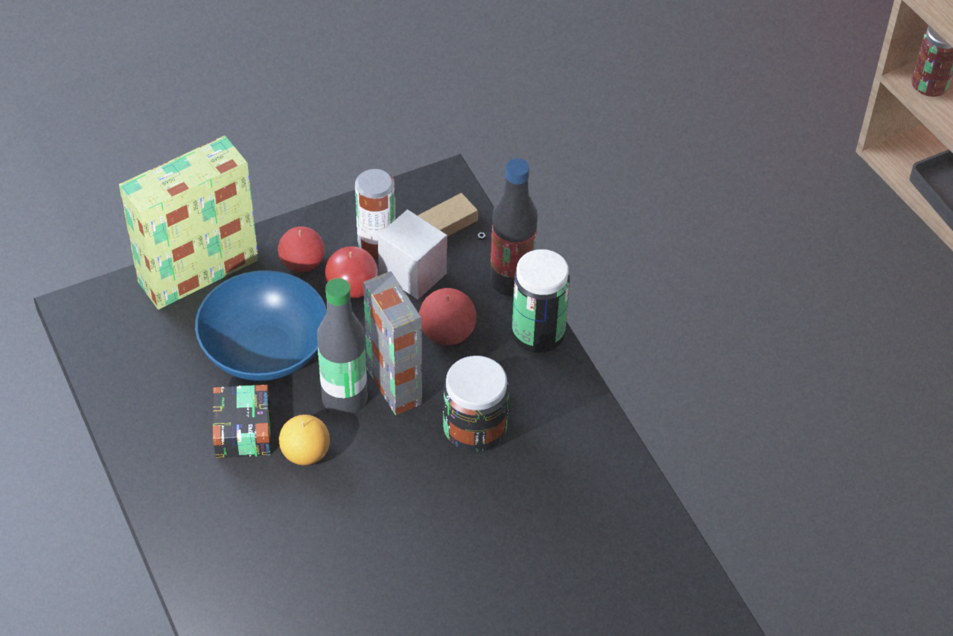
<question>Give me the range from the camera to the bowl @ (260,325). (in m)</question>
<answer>2.60 m</answer>
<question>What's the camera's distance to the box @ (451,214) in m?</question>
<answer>2.70 m</answer>
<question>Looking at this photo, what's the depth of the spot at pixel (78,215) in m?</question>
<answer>3.77 m</answer>
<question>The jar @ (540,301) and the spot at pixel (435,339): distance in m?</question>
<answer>0.16 m</answer>
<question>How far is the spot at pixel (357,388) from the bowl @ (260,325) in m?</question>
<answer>0.20 m</answer>
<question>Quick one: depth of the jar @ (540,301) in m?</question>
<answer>2.49 m</answer>
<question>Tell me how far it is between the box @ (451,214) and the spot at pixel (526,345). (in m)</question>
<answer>0.25 m</answer>
